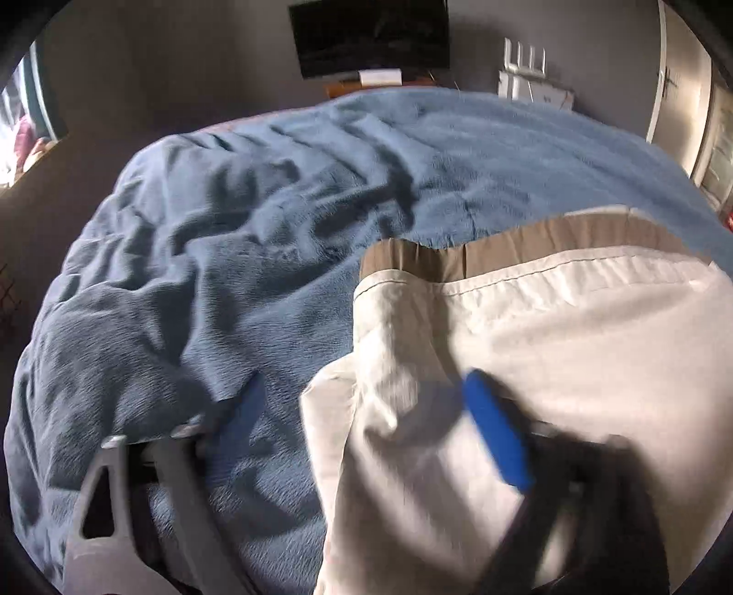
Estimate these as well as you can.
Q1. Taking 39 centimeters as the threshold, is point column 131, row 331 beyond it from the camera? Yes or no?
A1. no

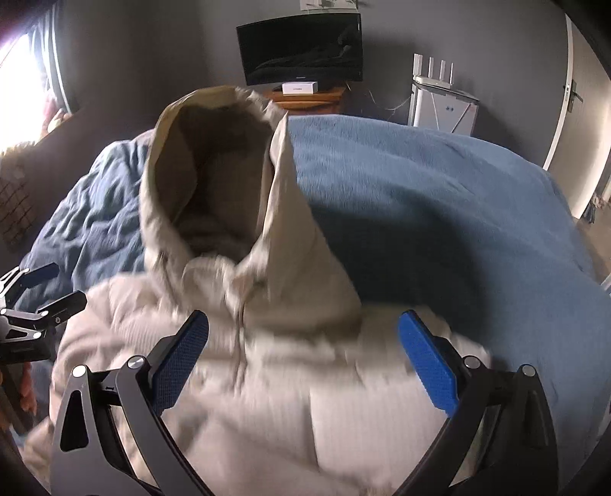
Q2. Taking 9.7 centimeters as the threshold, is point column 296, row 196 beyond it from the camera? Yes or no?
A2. yes

